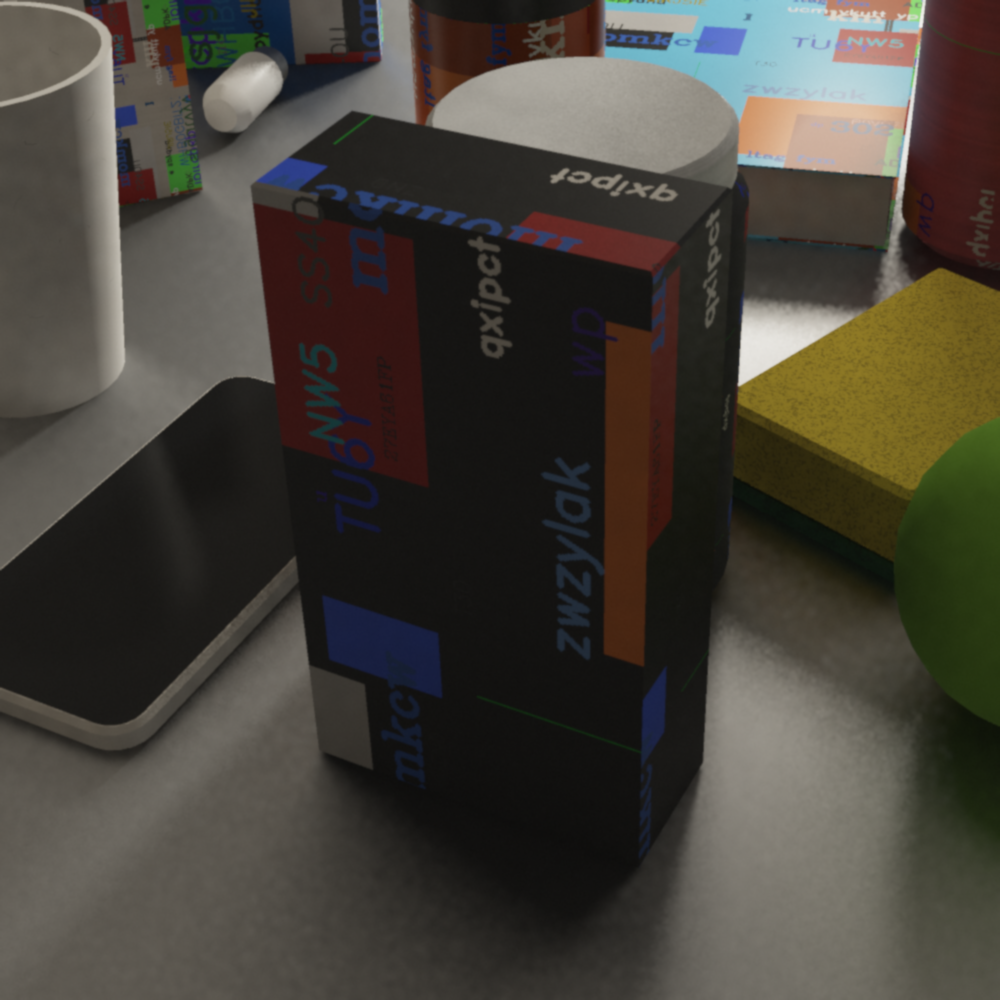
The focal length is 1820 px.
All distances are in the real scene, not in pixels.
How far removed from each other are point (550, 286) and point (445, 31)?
22.3 centimetres

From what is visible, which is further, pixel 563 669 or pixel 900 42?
pixel 900 42

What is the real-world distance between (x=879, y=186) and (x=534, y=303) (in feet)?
1.078

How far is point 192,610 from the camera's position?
485 mm

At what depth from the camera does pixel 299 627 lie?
1.611ft

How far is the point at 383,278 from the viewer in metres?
0.356

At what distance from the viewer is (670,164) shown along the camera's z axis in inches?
16.09

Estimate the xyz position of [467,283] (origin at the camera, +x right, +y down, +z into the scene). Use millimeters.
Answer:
(-6, -41, 347)

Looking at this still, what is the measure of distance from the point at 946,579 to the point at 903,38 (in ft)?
1.233

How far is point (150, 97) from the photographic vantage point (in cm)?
67.3

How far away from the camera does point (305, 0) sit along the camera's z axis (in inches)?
30.72

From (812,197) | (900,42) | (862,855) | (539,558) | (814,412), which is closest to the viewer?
(539,558)

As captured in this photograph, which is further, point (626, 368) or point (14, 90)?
point (14, 90)

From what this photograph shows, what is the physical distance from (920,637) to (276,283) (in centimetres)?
17.6

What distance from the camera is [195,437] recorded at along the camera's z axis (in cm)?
55.1

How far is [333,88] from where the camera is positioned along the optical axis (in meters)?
0.777

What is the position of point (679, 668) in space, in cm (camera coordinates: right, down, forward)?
(4.0, 3.8, 40.5)
